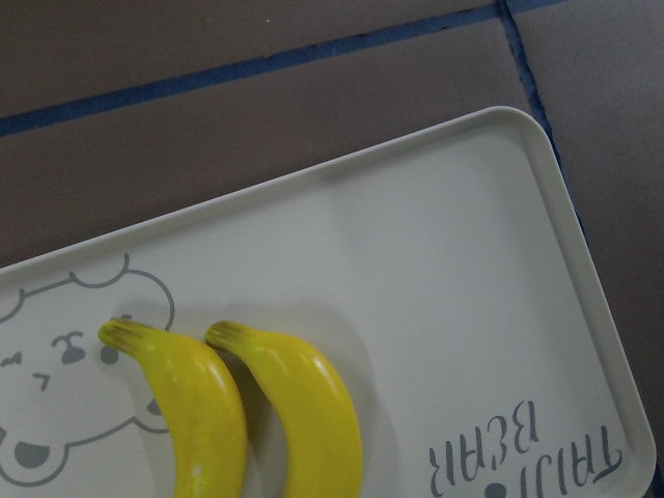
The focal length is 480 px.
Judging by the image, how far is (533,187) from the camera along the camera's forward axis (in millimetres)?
318

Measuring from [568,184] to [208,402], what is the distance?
265 millimetres

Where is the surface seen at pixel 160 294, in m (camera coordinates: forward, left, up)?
(0.267, 0.095, -0.023)

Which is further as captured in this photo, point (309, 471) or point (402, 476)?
point (402, 476)

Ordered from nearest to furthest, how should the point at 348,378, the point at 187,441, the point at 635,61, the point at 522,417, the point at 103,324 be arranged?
the point at 187,441, the point at 103,324, the point at 348,378, the point at 522,417, the point at 635,61

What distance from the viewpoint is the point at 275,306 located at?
27.9 cm

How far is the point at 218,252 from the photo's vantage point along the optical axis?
275 mm

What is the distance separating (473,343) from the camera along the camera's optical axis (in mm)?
302

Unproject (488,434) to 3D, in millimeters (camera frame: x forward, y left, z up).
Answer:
(300, -97, -113)

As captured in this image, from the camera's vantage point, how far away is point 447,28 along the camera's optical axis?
12.42 inches

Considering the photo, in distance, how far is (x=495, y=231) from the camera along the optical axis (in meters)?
0.310

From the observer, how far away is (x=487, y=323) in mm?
304

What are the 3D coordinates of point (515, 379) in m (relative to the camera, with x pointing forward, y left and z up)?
(0.306, -0.116, -0.081)

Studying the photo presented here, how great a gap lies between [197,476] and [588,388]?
0.814 ft

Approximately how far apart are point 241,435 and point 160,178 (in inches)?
5.74

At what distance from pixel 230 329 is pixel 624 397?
25.8 cm

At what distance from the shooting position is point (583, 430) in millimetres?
313

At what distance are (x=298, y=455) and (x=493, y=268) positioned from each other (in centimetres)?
16.5

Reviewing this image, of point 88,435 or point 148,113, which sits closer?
point 88,435

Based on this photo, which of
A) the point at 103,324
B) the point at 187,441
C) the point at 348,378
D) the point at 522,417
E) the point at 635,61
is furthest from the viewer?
the point at 635,61

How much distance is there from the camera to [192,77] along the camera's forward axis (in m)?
0.280

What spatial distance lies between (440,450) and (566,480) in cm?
9.0

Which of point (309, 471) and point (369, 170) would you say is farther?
point (369, 170)
